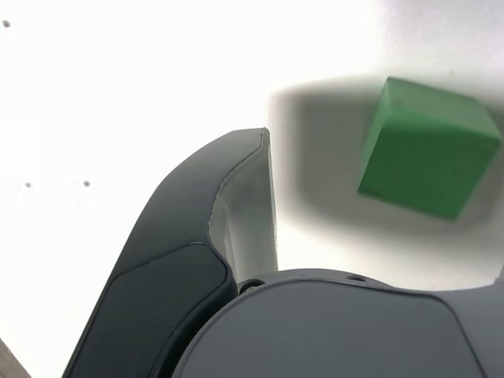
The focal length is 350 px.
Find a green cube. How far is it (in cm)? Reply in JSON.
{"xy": [426, 148], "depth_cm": 13.1}
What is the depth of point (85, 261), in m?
0.30
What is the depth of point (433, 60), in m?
0.15
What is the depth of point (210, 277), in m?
0.07
